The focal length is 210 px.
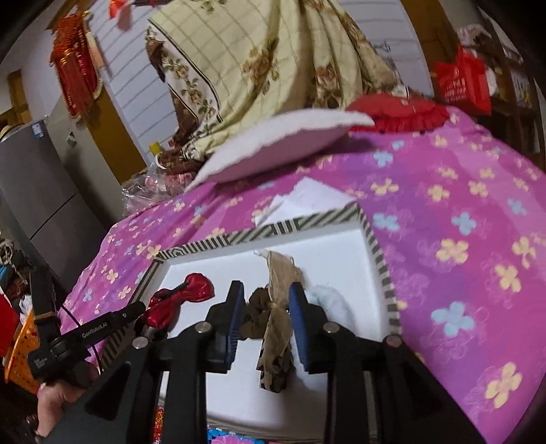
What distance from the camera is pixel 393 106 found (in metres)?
0.404

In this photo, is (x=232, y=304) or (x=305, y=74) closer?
(x=232, y=304)

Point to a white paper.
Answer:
(304,200)

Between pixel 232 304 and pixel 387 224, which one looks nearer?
pixel 232 304

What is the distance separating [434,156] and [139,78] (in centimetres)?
138.0

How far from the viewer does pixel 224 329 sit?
78 millimetres

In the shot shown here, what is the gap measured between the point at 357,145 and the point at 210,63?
767mm

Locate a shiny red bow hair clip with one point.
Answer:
[183,299]

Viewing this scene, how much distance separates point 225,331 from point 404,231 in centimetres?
22.9

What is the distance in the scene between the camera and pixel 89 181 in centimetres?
126.3

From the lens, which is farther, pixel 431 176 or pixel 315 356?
pixel 431 176

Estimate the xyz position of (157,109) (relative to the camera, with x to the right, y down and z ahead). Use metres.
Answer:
(-0.604, -0.709, 0.923)

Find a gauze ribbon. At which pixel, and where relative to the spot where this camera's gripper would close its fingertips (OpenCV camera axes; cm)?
(276,307), offset (1.0, 2.6, 3.9)

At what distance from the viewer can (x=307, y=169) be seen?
428mm

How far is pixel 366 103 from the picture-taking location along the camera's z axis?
49.7cm

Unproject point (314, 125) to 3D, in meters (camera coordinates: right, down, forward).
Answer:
(0.100, -0.212, 0.362)

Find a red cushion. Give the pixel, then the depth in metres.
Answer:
[396, 111], 0.394 metres

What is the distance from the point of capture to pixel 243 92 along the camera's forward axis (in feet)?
2.380

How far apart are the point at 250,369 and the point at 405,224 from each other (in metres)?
0.236

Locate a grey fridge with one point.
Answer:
(31, 181)

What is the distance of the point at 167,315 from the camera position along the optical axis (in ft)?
0.773

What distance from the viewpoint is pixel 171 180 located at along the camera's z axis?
83.4 cm
